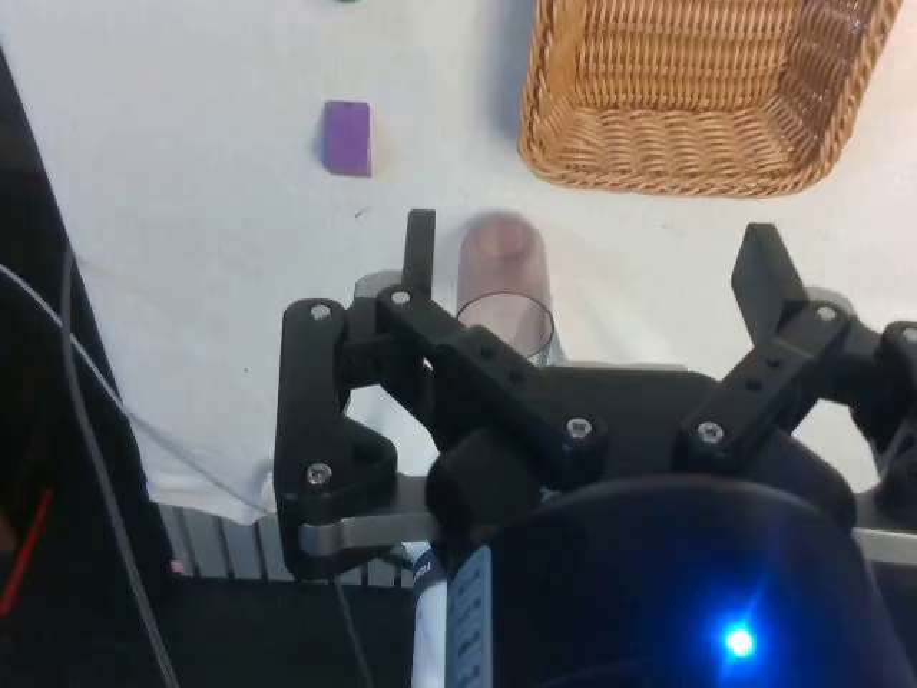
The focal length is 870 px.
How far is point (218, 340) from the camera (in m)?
0.75
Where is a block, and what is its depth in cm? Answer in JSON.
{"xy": [347, 139], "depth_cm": 58.0}
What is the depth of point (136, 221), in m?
0.66
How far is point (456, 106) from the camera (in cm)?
58.1
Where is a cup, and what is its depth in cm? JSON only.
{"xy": [505, 284], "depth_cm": 58.1}
